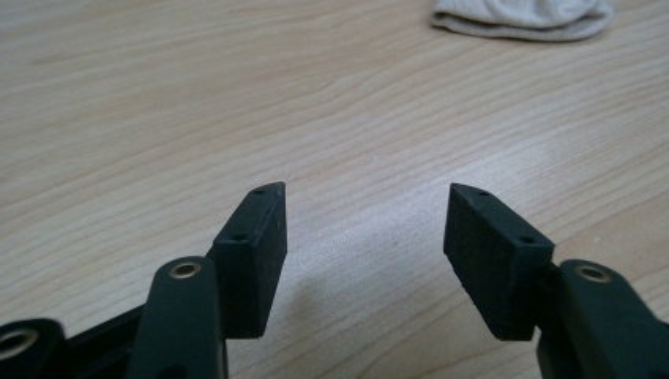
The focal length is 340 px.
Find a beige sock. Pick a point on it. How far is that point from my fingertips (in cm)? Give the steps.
Where the fingertips would meet: pixel (363, 212), depth ≈ 11.4 cm
Beige sock: pixel (535, 19), depth ≈ 19.0 cm
Forward = object depth − fingertip depth = 19.0 − 11.4 = 7.6 cm
Right of the fingertips ≈ 10.3 cm
Down from the fingertips ≈ -10.2 cm
Total distance = √(forward² + right² + down²) = √(7.6² + 10.3² + (-10.2)²) = 16.4 cm
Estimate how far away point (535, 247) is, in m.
0.067
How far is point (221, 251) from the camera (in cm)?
7.0
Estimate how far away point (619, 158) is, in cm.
14.7
